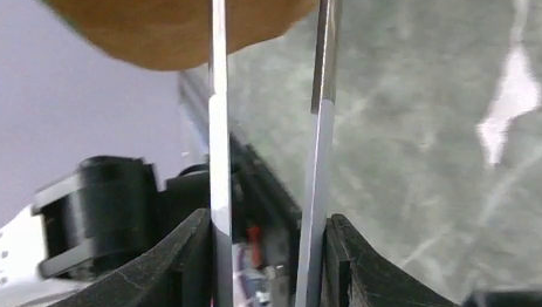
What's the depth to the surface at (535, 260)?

The camera is 15 cm from the surface at (535, 260).

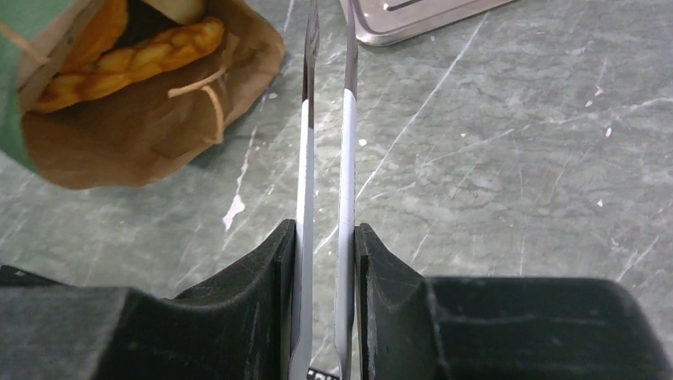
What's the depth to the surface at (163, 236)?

The camera is 37 cm from the surface at (163, 236).

